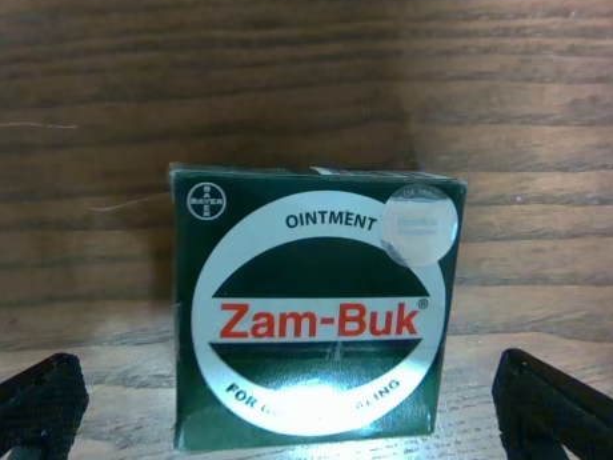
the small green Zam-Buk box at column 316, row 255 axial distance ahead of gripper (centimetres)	0.6
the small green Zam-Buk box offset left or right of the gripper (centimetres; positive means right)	0.8
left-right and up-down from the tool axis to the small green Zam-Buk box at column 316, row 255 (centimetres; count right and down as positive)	[0.8, -2.7]
